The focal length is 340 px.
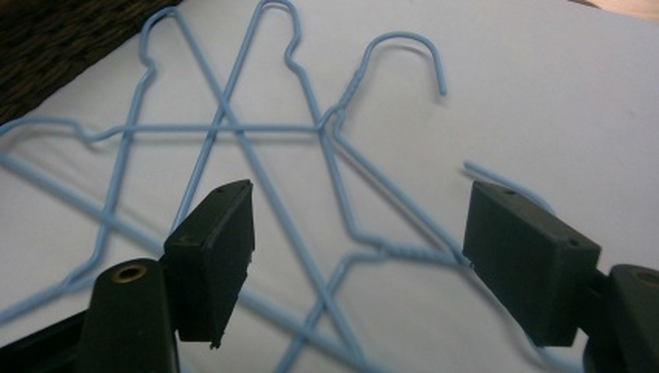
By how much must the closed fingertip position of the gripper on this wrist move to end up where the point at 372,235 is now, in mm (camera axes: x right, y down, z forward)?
(14, 19, 64)

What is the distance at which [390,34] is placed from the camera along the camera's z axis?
0.246 meters

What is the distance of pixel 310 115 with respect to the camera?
219 millimetres

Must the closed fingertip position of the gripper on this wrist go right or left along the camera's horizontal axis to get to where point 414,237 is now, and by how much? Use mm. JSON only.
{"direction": "right", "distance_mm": 35}

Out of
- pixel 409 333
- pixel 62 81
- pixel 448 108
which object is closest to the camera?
pixel 409 333

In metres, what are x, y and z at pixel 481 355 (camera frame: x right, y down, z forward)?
(0.066, 0.074, 0.146)

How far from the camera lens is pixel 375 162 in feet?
0.647

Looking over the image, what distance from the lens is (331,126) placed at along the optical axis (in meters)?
0.212

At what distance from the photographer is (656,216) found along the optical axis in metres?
0.167

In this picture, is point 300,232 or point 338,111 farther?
point 338,111

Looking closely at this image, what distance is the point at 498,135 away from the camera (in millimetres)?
198

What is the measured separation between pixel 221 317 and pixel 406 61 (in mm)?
212

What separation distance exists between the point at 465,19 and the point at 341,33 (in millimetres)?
92

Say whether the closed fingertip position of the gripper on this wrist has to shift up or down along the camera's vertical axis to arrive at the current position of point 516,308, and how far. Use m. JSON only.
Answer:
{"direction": "down", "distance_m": 0.022}

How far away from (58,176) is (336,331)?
0.657ft

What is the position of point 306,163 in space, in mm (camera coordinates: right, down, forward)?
(-13, -13, 201)

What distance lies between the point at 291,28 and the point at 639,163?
0.239m

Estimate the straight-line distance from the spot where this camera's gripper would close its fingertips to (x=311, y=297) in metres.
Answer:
0.073

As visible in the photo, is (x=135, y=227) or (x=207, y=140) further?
(x=207, y=140)

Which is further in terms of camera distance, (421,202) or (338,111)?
(338,111)

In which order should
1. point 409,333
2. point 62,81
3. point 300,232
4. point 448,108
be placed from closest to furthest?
point 409,333 < point 300,232 < point 448,108 < point 62,81

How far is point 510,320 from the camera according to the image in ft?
0.497

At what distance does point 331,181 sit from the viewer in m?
0.195

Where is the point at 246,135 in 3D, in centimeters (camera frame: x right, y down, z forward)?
(-5.3, -3.2, 21.6)

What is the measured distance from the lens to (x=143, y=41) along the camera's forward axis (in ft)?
0.878

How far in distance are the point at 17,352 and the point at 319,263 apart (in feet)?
0.414
